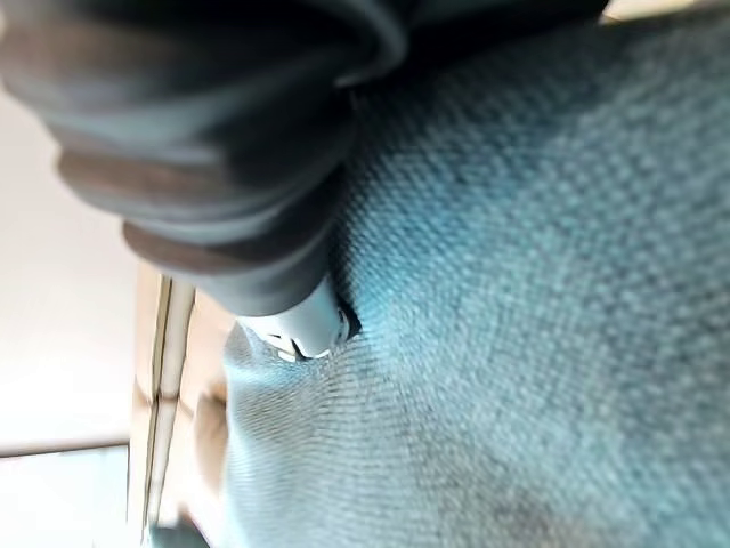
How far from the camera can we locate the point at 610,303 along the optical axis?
67 millimetres

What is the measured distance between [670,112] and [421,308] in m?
0.06

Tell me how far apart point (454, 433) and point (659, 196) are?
0.07 metres

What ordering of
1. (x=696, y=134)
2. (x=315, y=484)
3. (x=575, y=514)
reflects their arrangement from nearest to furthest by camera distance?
1. (x=696, y=134)
2. (x=575, y=514)
3. (x=315, y=484)

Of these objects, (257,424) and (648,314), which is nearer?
(648,314)

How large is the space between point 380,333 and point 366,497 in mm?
50

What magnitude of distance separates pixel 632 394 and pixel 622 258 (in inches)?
0.99

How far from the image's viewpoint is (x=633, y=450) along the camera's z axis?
66mm

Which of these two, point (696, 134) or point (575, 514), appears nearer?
point (696, 134)

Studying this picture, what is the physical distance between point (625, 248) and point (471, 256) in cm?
2.7

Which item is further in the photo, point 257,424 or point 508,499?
point 257,424

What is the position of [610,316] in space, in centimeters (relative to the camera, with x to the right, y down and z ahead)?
(4.9, 0.5, 6.7)

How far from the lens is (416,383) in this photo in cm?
9.7

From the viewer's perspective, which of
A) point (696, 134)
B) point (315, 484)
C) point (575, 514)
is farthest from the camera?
point (315, 484)

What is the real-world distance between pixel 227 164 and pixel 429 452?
8.5 cm

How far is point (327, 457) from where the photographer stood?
0.11 metres

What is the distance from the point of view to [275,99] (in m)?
0.05

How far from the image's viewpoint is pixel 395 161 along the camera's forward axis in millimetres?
79

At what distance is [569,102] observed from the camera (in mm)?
59

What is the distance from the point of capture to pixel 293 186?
0.204ft

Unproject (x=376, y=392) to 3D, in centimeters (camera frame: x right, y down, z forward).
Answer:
(0.8, 2.9, 10.5)

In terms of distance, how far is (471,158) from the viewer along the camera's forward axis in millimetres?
71

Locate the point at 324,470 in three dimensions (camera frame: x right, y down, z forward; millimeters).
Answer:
(-8, 58, 115)
